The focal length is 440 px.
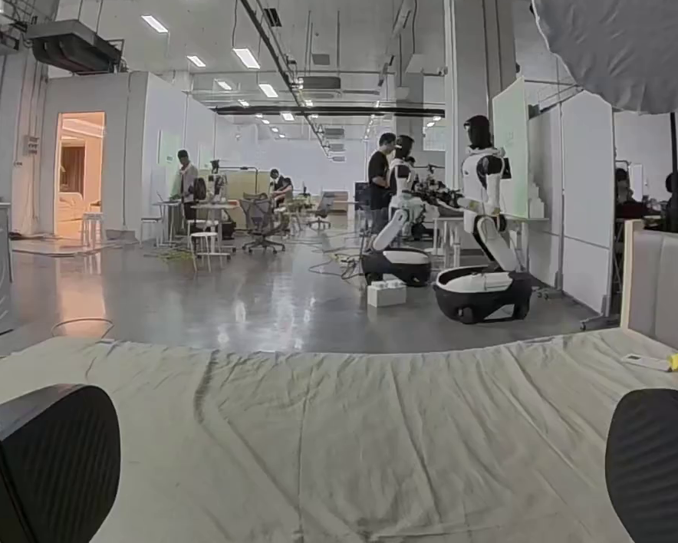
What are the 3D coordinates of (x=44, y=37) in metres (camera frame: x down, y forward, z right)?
(-3.357, 5.172, -4.766)

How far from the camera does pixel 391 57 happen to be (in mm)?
7561

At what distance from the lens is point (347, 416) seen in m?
0.942

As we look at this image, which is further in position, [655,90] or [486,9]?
[486,9]

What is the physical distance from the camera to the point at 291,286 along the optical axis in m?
4.667

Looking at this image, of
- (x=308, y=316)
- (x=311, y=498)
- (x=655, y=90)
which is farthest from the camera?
(x=308, y=316)

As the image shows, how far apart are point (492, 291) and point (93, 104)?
7.213 meters

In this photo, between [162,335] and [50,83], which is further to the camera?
[50,83]

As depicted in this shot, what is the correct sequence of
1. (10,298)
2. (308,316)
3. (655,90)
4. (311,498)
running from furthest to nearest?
(308,316) → (10,298) → (655,90) → (311,498)

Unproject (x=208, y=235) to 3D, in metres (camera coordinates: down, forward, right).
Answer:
(-0.444, 5.685, -1.748)

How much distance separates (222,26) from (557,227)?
6.814m

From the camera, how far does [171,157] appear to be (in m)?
7.442

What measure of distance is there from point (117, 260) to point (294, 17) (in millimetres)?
5797

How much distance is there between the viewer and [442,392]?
1047 mm

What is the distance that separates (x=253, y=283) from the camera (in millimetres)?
4775

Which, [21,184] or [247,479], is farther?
[21,184]

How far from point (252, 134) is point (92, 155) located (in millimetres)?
2992

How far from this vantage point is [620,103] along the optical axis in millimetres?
1271

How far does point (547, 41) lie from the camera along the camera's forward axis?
1.253m

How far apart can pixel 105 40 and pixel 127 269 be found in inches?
180.22

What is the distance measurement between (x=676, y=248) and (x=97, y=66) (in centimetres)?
821.9

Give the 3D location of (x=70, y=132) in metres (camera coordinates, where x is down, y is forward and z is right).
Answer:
(-2.260, 6.689, -4.925)

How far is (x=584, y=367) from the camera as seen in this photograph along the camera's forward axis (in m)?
1.083
